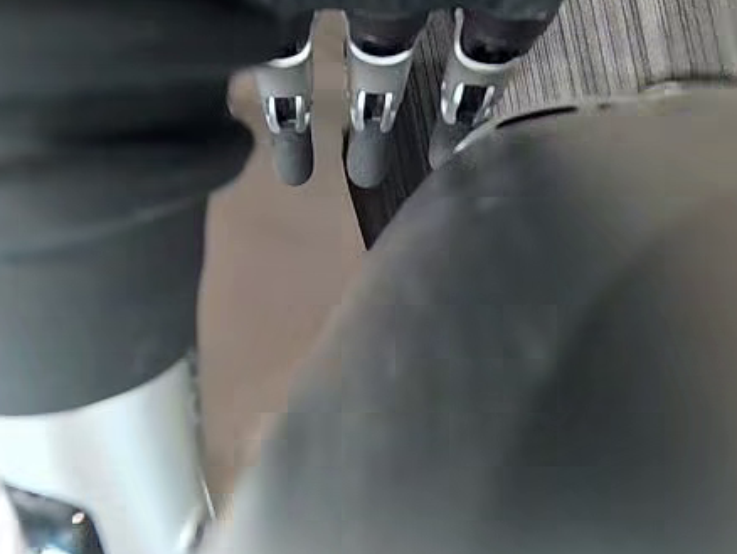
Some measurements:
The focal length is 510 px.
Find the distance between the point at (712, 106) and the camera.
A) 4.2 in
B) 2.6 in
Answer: A) 4.2 in
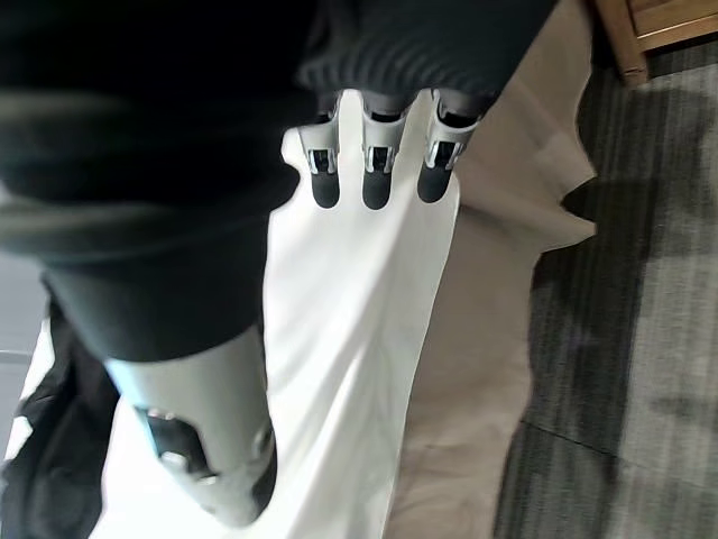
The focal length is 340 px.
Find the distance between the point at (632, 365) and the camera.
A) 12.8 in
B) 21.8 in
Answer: B) 21.8 in
